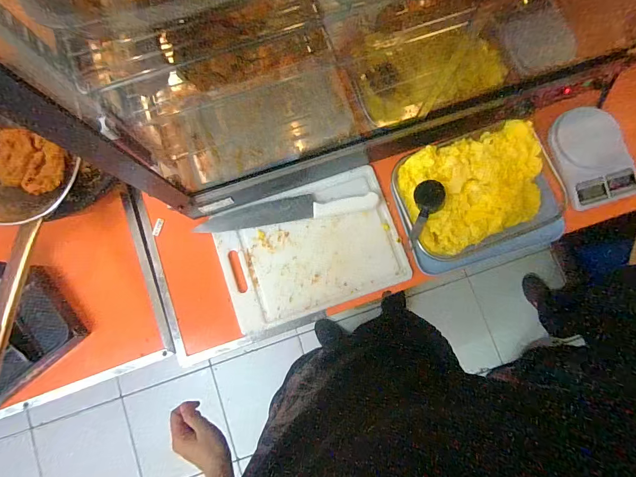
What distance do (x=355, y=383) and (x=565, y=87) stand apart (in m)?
0.656

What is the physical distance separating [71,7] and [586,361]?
660 mm

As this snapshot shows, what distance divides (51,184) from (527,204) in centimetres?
88.9

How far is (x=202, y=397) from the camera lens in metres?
0.617

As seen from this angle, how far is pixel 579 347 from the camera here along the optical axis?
414mm

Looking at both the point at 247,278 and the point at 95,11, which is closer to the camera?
the point at 95,11

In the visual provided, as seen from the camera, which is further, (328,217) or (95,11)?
(328,217)

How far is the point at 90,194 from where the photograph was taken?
2.348 ft

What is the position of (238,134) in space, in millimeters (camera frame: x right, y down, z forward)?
(-140, -184, 593)

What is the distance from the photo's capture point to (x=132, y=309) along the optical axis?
0.862 meters

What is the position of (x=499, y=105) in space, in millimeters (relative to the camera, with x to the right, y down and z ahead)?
(337, -248, 623)

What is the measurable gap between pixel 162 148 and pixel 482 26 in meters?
0.569

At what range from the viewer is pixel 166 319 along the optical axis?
650 mm

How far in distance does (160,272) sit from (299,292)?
28.1 centimetres

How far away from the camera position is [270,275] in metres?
0.657

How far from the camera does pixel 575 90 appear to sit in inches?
25.30

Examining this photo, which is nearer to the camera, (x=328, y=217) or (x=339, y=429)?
(x=339, y=429)

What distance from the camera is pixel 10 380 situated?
61.1 cm

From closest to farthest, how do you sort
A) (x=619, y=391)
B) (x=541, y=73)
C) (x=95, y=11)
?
1. (x=95, y=11)
2. (x=619, y=391)
3. (x=541, y=73)

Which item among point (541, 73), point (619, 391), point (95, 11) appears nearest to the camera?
point (95, 11)

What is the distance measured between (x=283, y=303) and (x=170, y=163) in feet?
1.044

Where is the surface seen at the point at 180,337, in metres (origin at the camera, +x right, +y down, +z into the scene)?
(-0.262, 0.190, 0.641)

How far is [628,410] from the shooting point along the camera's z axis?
0.357m
